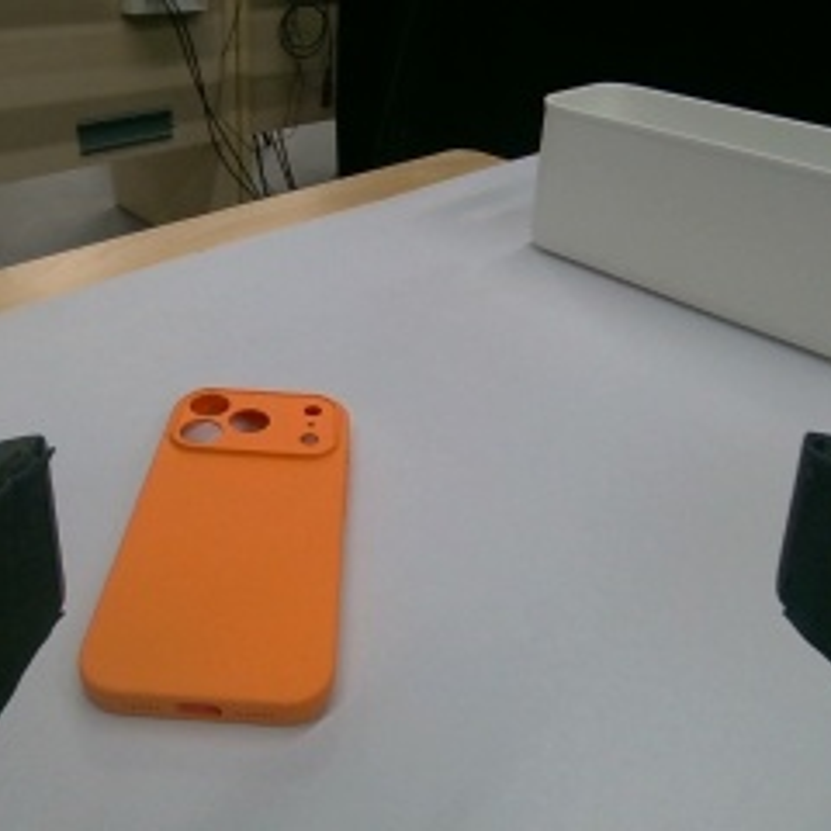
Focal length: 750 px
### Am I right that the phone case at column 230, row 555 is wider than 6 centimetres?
Yes

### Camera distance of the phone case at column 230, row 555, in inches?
9.9 inches

